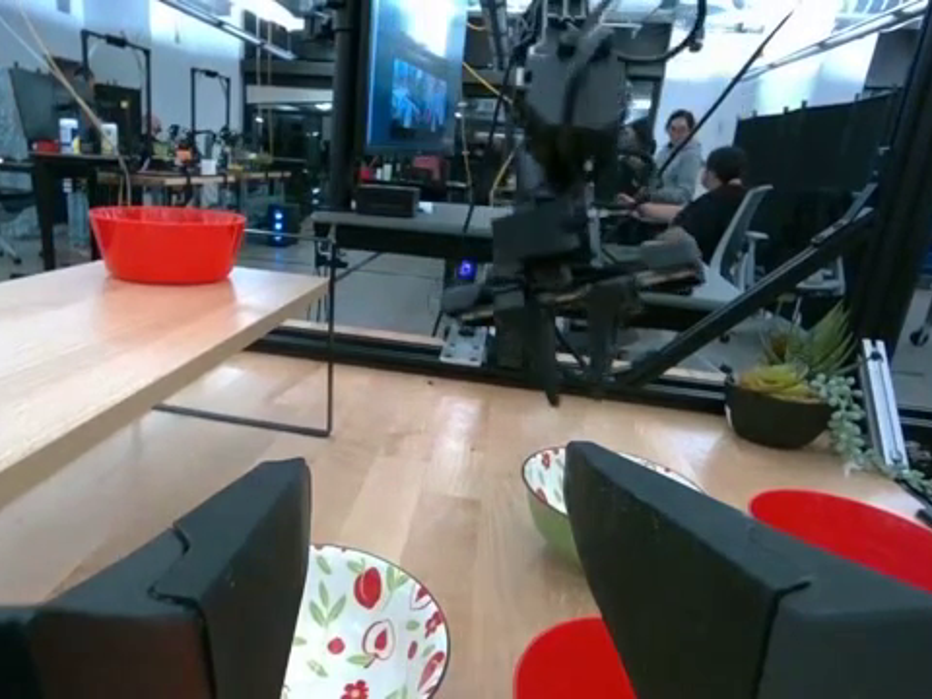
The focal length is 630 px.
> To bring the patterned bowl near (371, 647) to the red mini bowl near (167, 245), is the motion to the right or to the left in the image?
left
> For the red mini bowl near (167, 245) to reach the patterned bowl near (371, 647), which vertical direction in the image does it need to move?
down
